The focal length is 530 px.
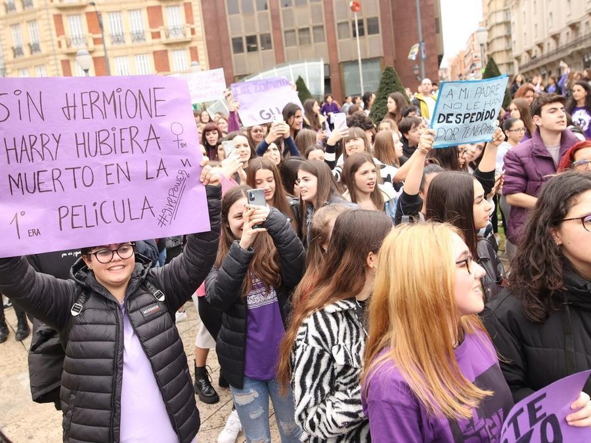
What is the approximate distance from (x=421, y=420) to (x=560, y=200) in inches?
44.6

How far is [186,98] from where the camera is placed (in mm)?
2643

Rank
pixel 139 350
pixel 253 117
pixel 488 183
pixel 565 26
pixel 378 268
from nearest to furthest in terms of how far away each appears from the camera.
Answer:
1. pixel 378 268
2. pixel 139 350
3. pixel 488 183
4. pixel 253 117
5. pixel 565 26

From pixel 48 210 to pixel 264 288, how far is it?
4.26ft

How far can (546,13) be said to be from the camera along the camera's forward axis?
63212 millimetres

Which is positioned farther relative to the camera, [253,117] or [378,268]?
[253,117]

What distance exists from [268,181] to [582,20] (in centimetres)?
5755

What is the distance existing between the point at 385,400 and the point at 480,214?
178cm

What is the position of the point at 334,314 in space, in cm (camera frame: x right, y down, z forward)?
(16, 39, 220)

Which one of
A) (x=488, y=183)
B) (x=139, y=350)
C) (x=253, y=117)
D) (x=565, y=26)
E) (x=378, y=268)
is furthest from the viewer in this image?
(x=565, y=26)

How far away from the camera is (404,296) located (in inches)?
71.1

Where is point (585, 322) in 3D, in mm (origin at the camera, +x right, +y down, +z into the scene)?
(1121, 391, 2048)

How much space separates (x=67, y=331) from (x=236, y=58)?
40593mm

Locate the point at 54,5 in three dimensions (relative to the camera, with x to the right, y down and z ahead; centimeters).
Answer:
(-1817, -1630, 3957)

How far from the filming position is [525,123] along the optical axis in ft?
21.0

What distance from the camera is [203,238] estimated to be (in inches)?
106

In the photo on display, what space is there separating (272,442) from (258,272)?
1.46m

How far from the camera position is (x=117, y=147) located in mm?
2513

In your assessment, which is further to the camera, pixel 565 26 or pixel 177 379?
pixel 565 26

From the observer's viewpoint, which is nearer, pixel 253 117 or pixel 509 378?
pixel 509 378

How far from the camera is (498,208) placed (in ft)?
27.3

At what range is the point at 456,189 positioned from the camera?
3.10 meters

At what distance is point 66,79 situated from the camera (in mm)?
2392
